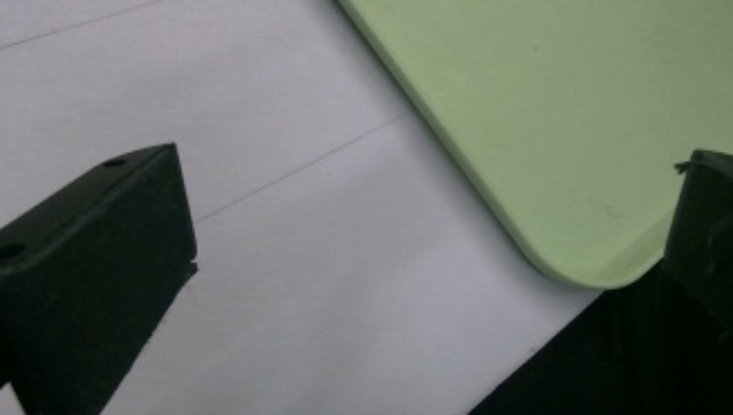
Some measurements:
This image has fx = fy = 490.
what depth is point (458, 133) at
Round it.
Approximately 8 in.
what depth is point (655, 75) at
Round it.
Approximately 10 in.
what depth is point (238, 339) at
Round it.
Approximately 6 in.
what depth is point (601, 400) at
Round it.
Approximately 7 in.
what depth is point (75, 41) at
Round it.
Approximately 7 in.
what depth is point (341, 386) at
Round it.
Approximately 6 in.
